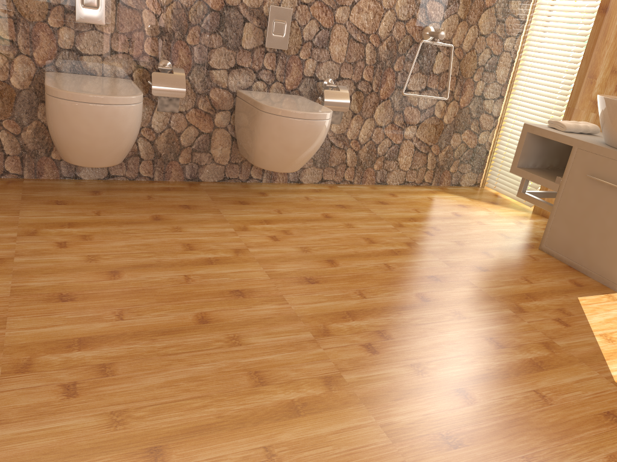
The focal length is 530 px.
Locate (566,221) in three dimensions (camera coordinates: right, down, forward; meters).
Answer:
(1.23, -0.04, 2.55)

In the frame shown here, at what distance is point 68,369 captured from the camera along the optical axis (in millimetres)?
1332

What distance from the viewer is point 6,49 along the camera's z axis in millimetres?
2271

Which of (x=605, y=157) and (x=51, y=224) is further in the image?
(x=605, y=157)

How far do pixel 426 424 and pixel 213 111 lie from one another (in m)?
1.94

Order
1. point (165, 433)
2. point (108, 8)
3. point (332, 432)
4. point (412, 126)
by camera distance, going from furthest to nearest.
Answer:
point (412, 126), point (108, 8), point (332, 432), point (165, 433)

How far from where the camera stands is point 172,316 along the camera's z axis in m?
1.63

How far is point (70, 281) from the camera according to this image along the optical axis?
67.9 inches

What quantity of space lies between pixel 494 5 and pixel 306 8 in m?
1.22

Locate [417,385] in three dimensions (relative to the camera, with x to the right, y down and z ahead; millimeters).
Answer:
(304, 431, 1486)

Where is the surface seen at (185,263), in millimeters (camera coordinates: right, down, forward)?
(-451, 121, 1963)

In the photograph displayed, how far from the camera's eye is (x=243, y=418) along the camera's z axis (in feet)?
4.15

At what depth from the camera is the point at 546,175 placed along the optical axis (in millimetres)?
2731

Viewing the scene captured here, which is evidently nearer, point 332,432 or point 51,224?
point 332,432

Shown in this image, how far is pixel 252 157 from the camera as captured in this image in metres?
2.67

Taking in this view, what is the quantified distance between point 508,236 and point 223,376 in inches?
76.7

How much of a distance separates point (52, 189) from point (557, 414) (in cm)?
221

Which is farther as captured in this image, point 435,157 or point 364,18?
point 435,157

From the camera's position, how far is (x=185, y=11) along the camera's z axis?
250 cm

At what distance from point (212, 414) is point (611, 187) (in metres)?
2.00

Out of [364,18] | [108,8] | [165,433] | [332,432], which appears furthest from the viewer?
[364,18]

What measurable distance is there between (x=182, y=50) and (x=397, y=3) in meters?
1.21

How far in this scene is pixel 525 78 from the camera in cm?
339
